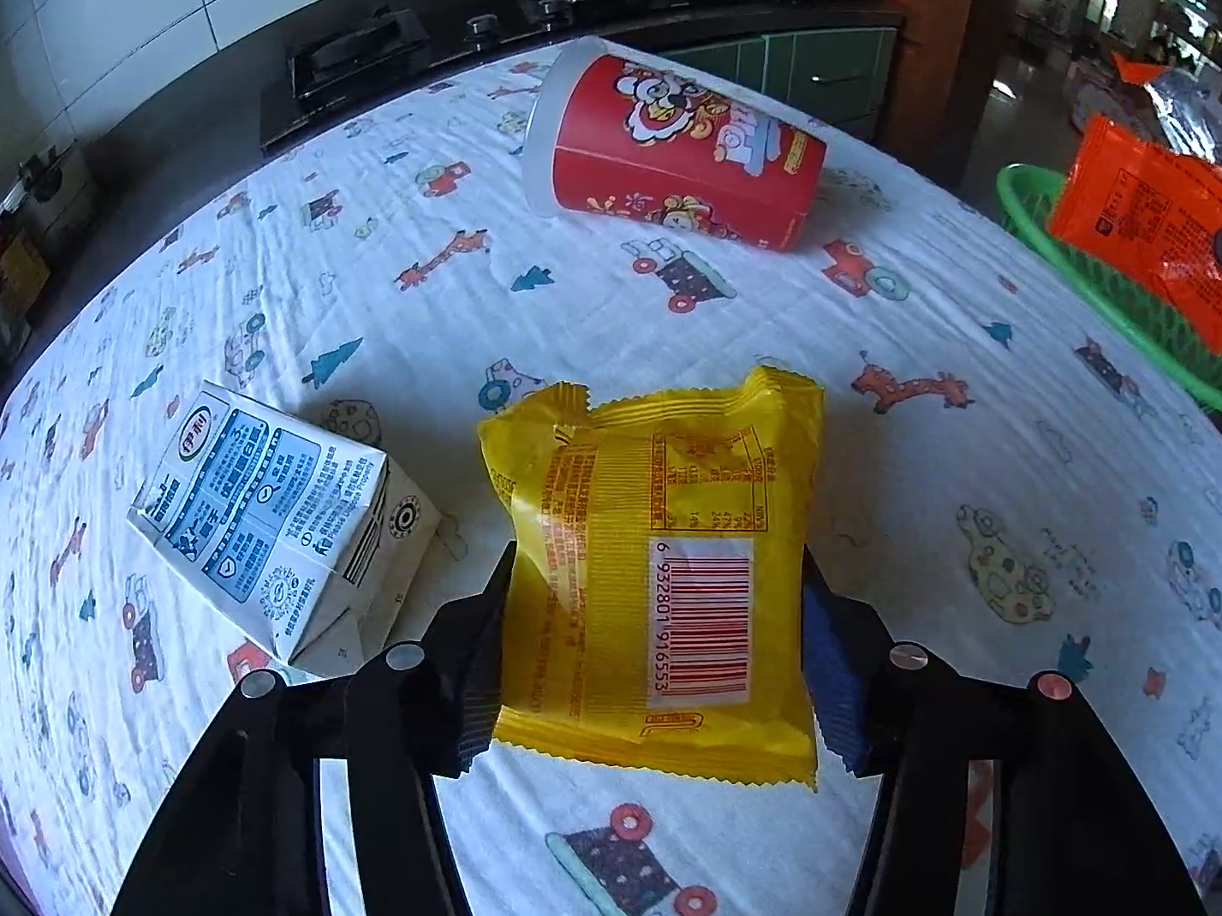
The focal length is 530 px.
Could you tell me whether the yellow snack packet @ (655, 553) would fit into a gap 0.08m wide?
Yes.
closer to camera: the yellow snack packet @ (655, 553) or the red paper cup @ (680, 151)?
yellow snack packet
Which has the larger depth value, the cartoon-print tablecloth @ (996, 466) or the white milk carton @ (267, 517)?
cartoon-print tablecloth
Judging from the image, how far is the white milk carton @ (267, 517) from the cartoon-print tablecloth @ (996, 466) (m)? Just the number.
0.243
